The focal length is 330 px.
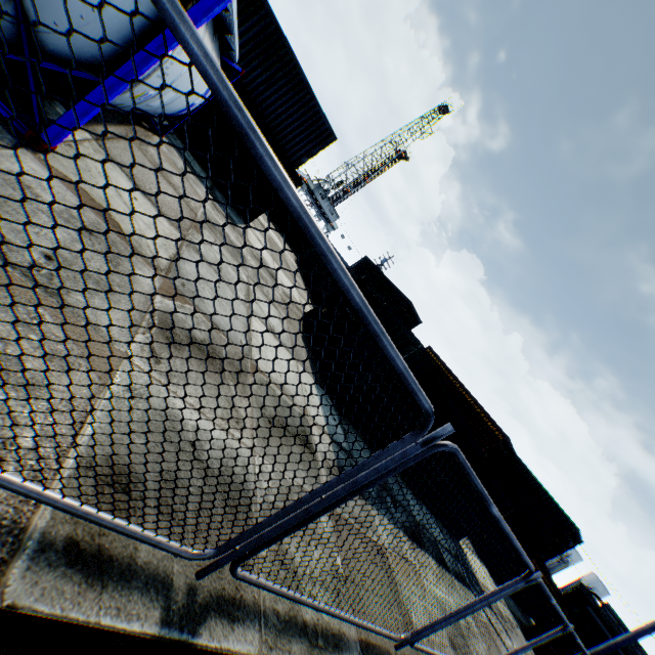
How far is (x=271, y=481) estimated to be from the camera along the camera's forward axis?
4.18 m

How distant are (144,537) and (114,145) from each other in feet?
22.0

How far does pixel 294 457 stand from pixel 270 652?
8.31 feet

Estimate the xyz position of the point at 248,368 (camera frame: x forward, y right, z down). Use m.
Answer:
(5.55, -1.34, 0.70)

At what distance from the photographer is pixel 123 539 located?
7.13 ft

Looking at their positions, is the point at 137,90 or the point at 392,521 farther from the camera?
the point at 392,521

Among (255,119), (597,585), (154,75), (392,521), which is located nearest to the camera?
(154,75)

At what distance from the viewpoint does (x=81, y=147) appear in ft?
15.9

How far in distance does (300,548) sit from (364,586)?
1.66 meters

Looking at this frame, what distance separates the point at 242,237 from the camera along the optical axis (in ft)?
38.1

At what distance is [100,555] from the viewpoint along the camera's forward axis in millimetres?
2004

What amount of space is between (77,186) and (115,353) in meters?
2.38

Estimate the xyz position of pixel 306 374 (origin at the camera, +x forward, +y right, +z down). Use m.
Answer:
(8.69, -0.56, 1.24)

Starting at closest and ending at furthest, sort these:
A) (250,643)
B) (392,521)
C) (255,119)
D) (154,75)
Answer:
(250,643) → (154,75) → (392,521) → (255,119)

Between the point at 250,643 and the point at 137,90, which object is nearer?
the point at 250,643

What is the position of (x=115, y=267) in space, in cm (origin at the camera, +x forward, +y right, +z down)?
(386, -250, -70)

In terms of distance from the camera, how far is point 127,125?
24.4 feet

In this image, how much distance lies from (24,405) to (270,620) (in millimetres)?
2638

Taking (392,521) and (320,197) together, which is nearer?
(392,521)

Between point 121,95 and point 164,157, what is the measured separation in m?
4.93

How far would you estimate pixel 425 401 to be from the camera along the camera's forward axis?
6.63 ft

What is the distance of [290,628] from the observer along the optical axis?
301 centimetres

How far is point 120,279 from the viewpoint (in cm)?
380
